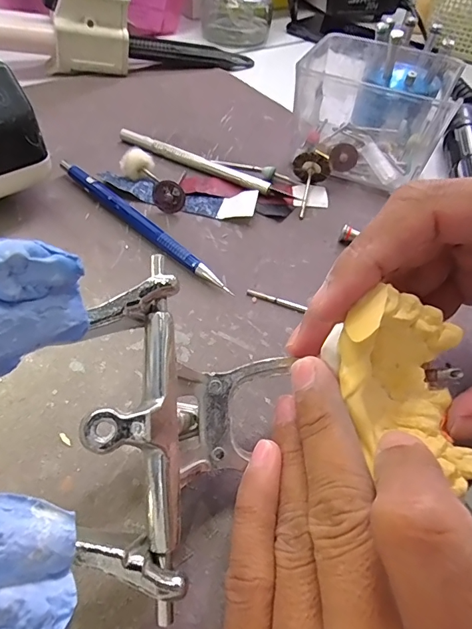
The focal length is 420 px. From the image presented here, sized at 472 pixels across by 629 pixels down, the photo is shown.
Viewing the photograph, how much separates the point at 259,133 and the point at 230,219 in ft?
0.38

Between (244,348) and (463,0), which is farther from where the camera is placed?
(463,0)

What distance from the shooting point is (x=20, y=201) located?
0.798 feet

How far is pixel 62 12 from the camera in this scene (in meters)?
0.33

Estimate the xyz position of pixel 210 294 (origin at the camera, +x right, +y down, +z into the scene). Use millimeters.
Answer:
(-13, -10, 207)

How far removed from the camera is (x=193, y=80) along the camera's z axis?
1.220ft

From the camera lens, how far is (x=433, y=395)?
0.13 meters

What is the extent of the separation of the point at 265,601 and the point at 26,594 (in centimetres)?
6.2

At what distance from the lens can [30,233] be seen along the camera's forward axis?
0.736 feet

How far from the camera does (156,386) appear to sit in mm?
123

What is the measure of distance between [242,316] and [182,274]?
40 mm

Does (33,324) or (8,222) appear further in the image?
(8,222)

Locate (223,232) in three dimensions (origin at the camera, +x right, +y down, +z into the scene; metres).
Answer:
(-0.007, -0.046, 0.239)

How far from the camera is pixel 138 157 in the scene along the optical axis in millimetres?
257

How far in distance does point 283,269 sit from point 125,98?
0.22 metres

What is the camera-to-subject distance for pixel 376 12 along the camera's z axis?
539mm

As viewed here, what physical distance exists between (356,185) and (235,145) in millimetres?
91

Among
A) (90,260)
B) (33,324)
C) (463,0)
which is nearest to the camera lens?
(33,324)

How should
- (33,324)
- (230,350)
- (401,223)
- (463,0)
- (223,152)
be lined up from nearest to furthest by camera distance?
(33,324) → (401,223) → (230,350) → (223,152) → (463,0)

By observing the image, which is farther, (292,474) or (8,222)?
(8,222)

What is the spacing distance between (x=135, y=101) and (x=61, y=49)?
0.07 meters

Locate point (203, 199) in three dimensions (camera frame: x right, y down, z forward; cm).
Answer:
(-2.0, -7.0, 25.6)

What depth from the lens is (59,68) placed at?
0.35 meters
